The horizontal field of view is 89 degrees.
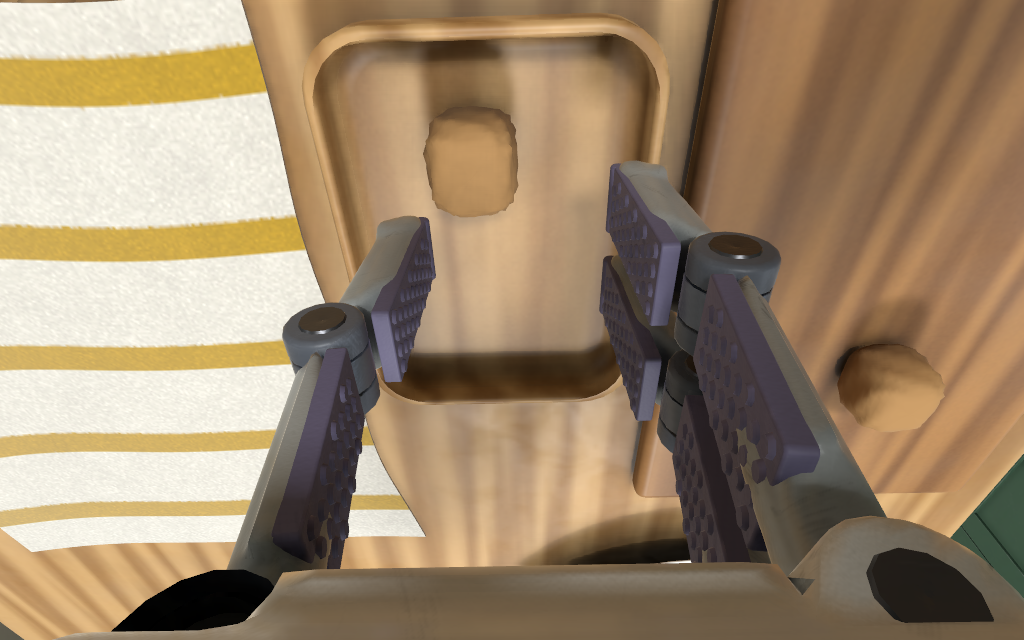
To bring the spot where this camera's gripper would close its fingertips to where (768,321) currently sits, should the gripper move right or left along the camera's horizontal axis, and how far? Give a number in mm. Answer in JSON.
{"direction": "right", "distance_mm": 34}

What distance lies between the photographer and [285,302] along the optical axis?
224 millimetres

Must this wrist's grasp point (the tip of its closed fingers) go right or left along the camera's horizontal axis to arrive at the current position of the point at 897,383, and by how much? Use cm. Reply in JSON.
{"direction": "right", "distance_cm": 14.6}

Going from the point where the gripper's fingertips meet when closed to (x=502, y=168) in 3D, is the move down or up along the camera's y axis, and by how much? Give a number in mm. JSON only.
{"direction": "up", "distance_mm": 35}

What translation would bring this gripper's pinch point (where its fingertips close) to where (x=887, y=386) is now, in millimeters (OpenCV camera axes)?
(143, 37, 70)

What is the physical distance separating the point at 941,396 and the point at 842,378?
33mm

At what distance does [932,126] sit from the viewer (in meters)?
0.166

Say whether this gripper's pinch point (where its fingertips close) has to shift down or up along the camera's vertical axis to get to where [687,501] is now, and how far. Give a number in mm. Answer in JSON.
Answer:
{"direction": "down", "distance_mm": 44}

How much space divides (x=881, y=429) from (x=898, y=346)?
0.035 meters

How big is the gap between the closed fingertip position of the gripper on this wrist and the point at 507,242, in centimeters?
7.7

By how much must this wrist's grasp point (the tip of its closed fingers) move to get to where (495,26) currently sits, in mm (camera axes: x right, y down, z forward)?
(-6, -70, 14)

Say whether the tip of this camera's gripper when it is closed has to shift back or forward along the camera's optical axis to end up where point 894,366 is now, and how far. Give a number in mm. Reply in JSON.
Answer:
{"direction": "forward", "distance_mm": 73}

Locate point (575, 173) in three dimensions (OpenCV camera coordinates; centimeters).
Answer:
(2.3, -5.3, 18.7)

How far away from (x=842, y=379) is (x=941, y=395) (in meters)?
0.033

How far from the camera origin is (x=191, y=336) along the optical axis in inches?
9.30

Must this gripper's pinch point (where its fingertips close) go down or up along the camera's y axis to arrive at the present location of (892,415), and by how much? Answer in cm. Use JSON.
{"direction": "down", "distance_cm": 4.9}

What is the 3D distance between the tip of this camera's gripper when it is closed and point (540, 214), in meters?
0.074

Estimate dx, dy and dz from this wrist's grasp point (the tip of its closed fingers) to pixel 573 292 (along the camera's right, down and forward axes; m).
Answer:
(0.024, 0.000, 0.088)

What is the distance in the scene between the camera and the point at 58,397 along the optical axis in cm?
25.9

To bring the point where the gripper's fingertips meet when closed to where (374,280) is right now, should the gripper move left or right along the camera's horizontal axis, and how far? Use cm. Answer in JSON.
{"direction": "left", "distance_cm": 3.1}
